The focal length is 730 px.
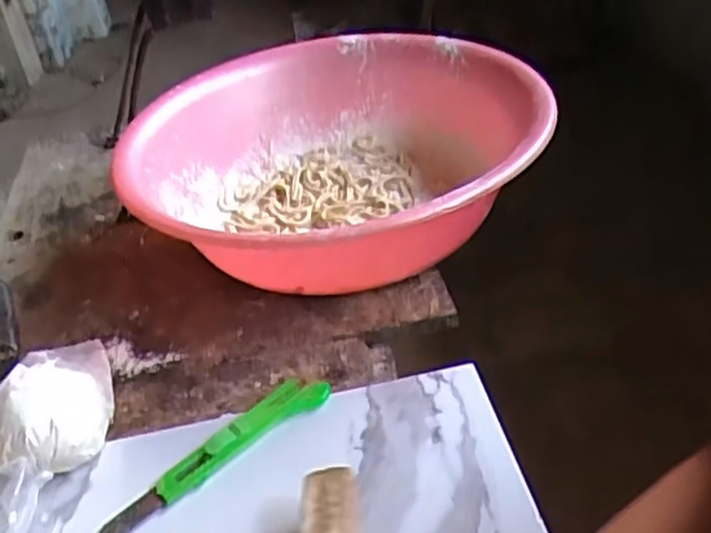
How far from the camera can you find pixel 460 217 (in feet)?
1.910

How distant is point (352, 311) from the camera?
0.647m

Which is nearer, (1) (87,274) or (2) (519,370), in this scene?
(1) (87,274)

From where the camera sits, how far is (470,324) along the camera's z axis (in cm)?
164.5

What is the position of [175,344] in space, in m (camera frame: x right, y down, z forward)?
(-0.160, 0.070, 0.639)

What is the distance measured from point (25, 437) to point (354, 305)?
287mm

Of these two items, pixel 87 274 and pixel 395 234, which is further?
pixel 87 274

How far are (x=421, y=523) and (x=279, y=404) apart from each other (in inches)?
5.63

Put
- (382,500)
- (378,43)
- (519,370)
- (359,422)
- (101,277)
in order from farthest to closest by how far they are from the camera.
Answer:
(519,370) > (378,43) > (101,277) > (359,422) > (382,500)

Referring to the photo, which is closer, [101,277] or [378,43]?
[101,277]

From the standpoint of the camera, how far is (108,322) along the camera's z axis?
66.8 cm

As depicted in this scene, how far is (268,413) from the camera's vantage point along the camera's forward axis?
1.762 ft

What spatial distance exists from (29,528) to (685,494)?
0.403 m

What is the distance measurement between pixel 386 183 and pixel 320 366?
0.857 ft

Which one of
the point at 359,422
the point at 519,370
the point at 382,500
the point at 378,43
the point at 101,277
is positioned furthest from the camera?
the point at 519,370

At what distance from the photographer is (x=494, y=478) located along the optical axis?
0.486 m

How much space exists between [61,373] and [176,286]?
0.177m

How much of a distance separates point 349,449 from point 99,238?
43.0 cm

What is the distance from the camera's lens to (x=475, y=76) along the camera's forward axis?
2.691 feet

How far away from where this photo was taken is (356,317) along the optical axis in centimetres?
64.2

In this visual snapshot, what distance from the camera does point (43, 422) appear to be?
19.28 inches

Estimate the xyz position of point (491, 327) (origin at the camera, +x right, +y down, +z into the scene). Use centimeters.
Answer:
(31.4, 14.2, 168.9)

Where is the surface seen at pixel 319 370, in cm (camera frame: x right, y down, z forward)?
(-3.0, 8.6, 59.7)
